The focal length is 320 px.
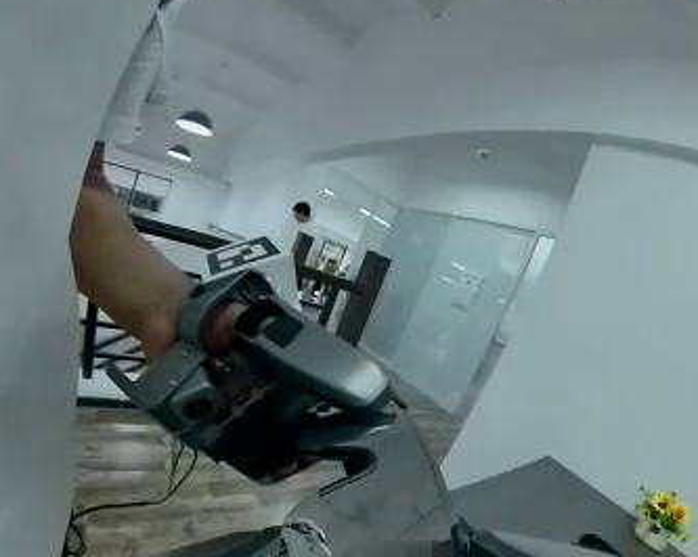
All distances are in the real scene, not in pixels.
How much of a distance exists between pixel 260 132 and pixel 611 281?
532.0 centimetres

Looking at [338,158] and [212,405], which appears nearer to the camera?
[212,405]

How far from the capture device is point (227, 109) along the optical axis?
186.47 inches

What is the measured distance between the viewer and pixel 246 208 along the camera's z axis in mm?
5073

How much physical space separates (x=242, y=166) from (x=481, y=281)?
12.974 ft

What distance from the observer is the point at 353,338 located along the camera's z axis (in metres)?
2.265

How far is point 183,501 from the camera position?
3.335 ft

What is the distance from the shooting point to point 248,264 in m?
0.246

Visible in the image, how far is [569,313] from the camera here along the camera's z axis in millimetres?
1106

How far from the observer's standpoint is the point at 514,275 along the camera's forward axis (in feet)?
10.305

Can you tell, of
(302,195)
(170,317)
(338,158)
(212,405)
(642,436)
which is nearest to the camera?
(212,405)

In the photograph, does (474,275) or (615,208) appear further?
(474,275)

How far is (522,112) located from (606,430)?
5.148ft

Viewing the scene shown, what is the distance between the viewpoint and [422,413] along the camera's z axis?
291.1cm

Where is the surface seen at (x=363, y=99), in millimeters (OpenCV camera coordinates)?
(115, -1671, 2942)

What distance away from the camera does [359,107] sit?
294.5 centimetres

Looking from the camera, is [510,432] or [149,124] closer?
[510,432]

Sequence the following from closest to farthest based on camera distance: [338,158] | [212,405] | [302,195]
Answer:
[212,405] → [338,158] → [302,195]

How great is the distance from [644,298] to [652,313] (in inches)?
2.48

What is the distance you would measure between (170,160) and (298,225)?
9.622 feet

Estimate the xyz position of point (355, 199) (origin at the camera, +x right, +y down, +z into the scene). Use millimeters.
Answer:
(85, -1142, 4747)

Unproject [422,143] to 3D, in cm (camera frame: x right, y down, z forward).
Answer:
(48.8, -95.3, 221.2)

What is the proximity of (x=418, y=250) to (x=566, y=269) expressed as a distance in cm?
317.2
